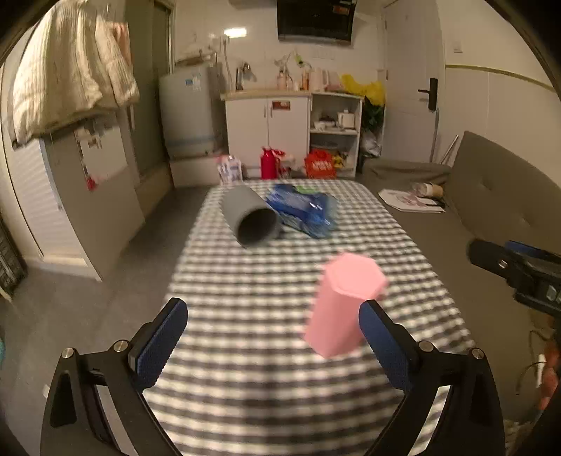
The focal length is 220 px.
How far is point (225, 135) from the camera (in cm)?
180.9
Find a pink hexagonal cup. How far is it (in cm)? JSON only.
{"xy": [353, 279], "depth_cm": 15.3}
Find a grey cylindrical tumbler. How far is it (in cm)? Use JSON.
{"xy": [252, 220], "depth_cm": 36.8}
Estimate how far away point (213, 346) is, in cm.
20.2
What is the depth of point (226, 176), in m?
1.759
